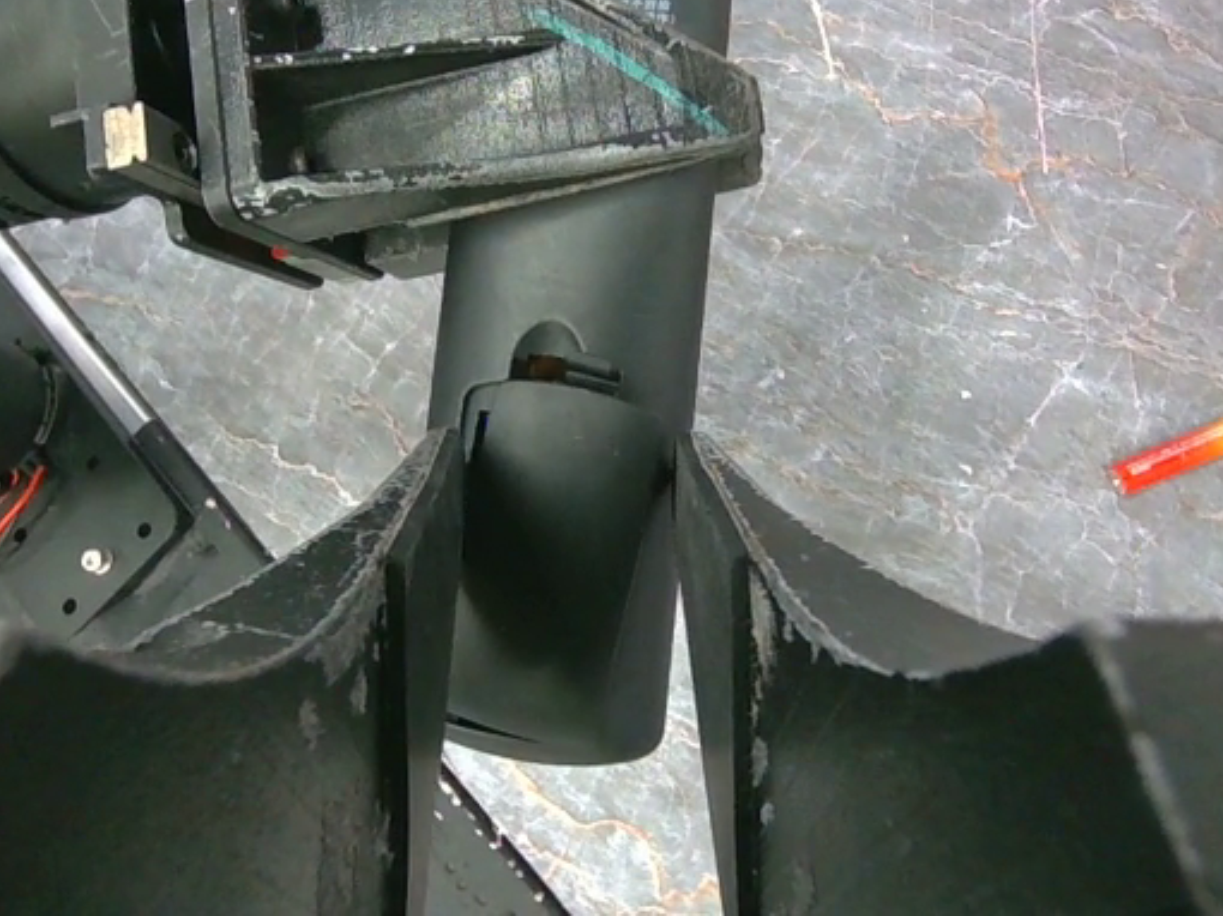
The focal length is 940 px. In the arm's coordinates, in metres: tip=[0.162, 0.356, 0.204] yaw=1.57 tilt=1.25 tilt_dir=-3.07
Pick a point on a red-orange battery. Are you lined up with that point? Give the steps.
Red-orange battery: pixel (1221, 437)
Spot straight below the gripper: (566, 456)
Error right in the picture ≈ 0.175 m
Error up in the picture ≈ 0.039 m
Picture right, in the arm's axes = (cos(yaw), sin(yaw)) = (cos(1.57), sin(1.57)) = (0.001, 1.000)
Picture up, in the arm's axes = (-sin(yaw), cos(yaw)) = (-1.000, 0.001)
Move = error right × picture right + error up × picture up = 0.175 × (0.001, 1.000) + 0.039 × (-1.000, 0.001) = (-0.039, 0.175) m
New position = tip + move = (0.162, 0.356) + (-0.039, 0.175) = (0.123, 0.531) m
Distance to move = √((-0.039)² + 0.175²) = 0.179 m
Lined up (within 0.02 m)? 0.179 ≥ 0.02, so no
